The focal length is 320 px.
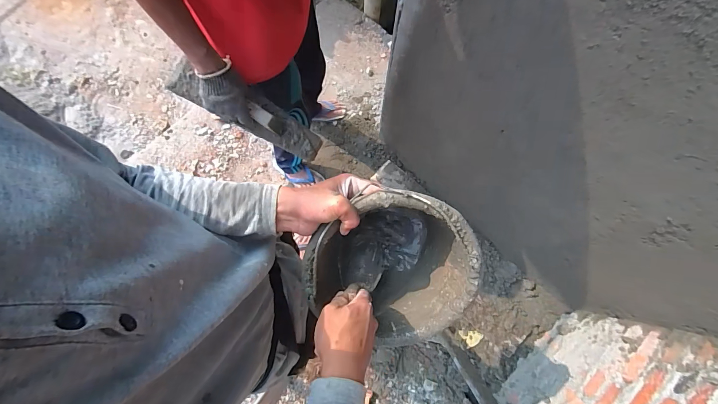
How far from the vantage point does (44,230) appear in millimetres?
189

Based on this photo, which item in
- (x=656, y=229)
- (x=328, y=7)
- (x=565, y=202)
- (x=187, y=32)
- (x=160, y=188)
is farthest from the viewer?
(x=328, y=7)

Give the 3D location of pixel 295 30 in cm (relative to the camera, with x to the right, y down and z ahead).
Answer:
(-14.6, -39.1, 73.6)

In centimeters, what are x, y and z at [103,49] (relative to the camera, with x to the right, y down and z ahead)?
(-136.8, -81.5, 173.1)

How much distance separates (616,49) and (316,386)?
0.613 m

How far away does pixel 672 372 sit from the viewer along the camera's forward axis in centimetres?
78.9

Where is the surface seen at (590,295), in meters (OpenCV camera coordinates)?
(0.765, 0.307, 1.066)

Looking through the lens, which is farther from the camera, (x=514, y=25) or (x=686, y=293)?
(x=686, y=293)

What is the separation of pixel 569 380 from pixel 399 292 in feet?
2.730

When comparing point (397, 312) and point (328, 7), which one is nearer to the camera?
point (397, 312)

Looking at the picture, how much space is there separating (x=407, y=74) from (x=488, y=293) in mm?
933

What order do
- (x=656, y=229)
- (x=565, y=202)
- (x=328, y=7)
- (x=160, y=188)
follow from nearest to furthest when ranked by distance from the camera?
(x=160, y=188), (x=656, y=229), (x=565, y=202), (x=328, y=7)

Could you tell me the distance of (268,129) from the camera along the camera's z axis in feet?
2.777

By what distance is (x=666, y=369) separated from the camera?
0.807 metres

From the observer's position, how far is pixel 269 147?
1544 mm

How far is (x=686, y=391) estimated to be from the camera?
73.0cm

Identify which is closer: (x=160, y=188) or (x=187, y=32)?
(x=160, y=188)

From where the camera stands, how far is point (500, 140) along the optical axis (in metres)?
0.841

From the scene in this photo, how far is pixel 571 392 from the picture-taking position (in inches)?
38.07

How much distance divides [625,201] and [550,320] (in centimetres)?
79.2

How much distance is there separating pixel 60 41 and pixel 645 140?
2.497m

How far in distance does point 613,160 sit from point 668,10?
0.296m

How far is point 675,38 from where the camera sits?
0.421 meters
